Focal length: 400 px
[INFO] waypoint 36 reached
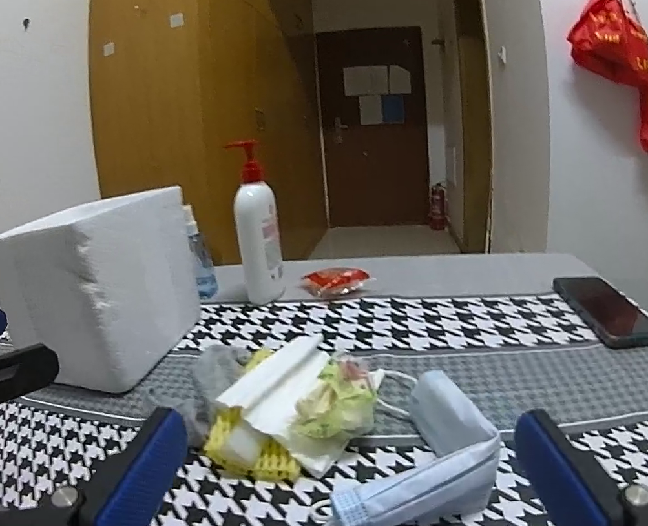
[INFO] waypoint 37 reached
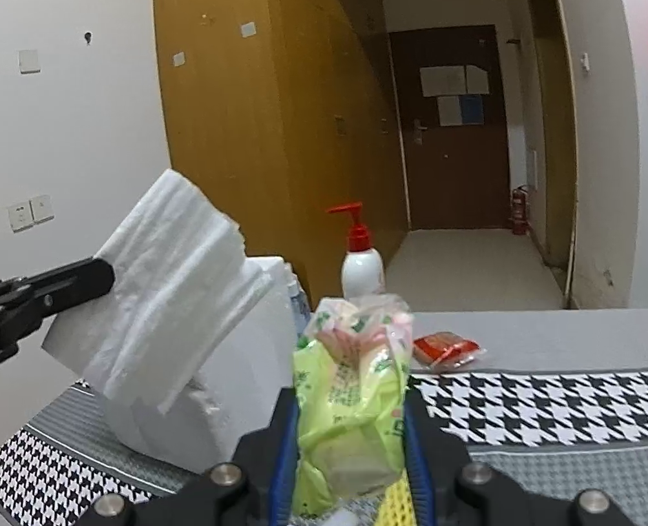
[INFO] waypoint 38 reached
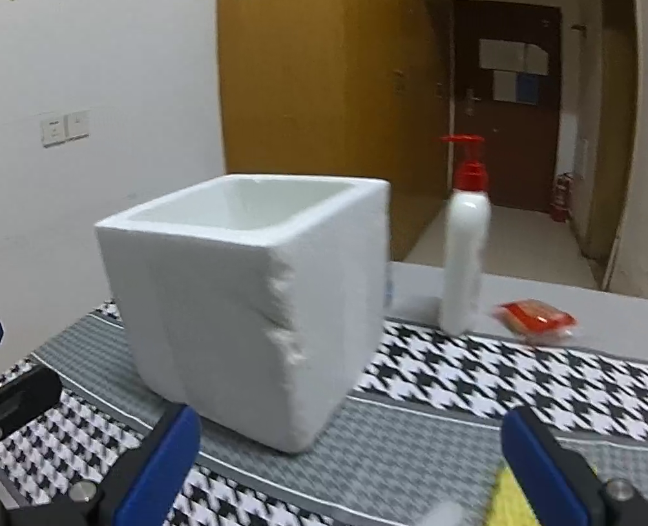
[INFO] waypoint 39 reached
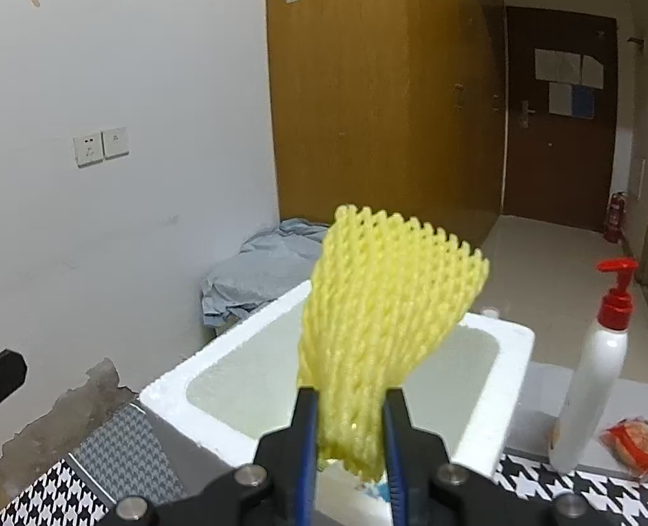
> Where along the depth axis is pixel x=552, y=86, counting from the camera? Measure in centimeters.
287.3 cm
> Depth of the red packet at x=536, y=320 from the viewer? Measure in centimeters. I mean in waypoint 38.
36.7 cm
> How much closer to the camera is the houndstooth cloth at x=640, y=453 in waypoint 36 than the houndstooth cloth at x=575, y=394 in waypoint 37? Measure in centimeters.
16.8 cm
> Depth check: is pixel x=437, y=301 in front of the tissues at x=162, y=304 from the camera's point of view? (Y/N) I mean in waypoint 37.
N
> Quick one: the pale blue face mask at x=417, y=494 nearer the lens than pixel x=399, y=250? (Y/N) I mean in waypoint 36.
Y
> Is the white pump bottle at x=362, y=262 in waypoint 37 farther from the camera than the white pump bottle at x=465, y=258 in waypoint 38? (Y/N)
Y
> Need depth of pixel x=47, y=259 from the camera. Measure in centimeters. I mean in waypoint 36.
28.3 cm
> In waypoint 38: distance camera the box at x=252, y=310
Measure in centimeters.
21.9 cm
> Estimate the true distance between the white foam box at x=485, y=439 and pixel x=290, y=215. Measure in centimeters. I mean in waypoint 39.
158.7 cm
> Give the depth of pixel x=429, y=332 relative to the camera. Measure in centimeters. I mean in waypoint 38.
40.2 cm
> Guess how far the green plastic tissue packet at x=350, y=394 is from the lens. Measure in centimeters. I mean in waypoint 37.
11.3 cm
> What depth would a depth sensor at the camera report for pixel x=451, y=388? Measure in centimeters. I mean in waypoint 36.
22.8 cm
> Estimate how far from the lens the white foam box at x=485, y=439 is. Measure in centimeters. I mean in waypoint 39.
15.3 cm
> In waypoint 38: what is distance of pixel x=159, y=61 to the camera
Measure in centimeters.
125.5 cm
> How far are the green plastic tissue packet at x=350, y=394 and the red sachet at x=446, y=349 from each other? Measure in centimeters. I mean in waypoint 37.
36.1 cm
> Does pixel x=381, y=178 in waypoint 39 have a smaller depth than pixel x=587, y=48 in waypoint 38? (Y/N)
Y
